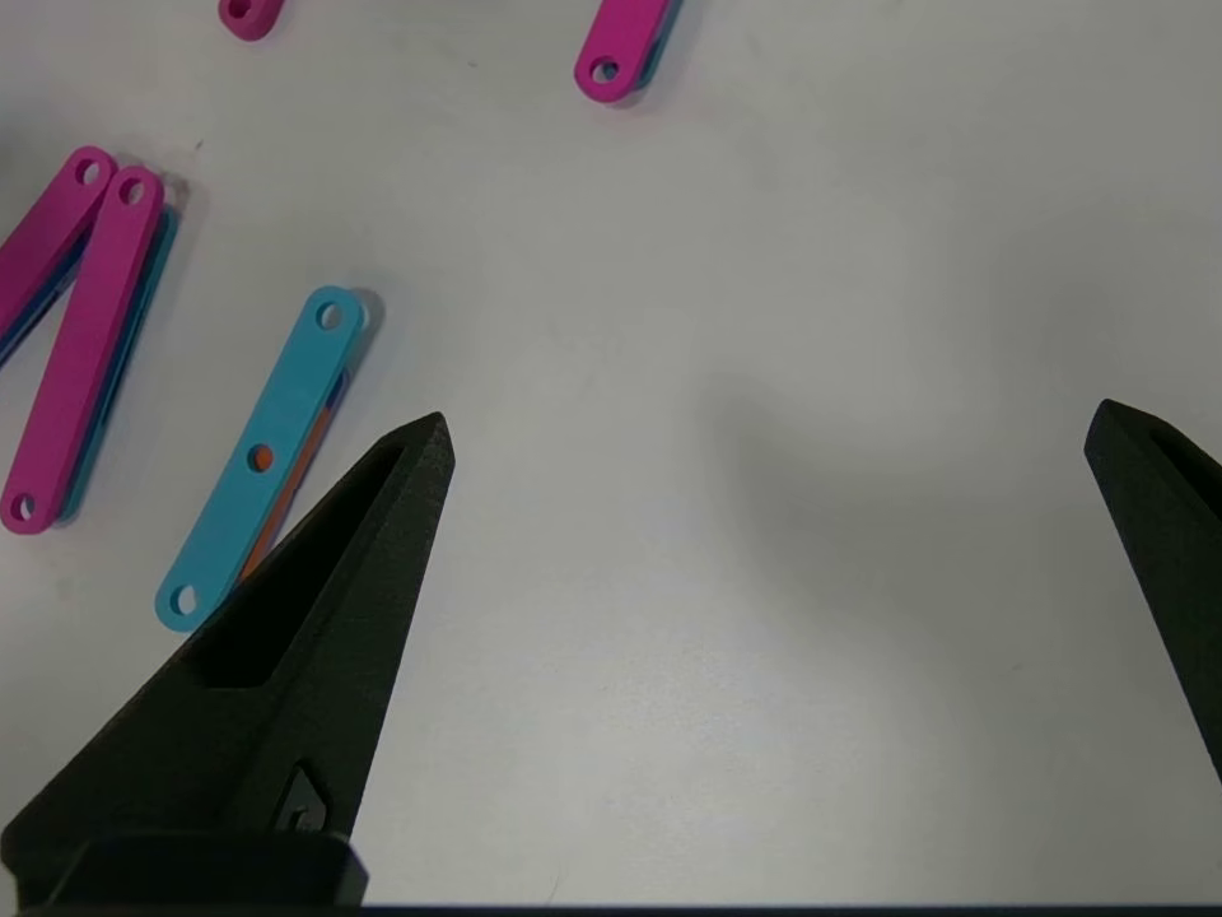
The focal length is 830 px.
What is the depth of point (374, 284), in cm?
27.5
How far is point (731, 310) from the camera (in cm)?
25.5
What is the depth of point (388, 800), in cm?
25.2
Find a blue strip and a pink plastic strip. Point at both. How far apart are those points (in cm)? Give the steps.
Blue strip: at (318, 352), depth: about 26.1 cm
Pink plastic strip: at (125, 220), depth: about 27.8 cm
Gap in the image plane: about 8.8 cm
Depth gap = 27.8 - 26.1 = 1.7 cm
Straight-line distance = sqrt(gap in the image plane^2 + depth gap^2) = sqrt(8.8^2 + 1.7^2) = 9.0 cm
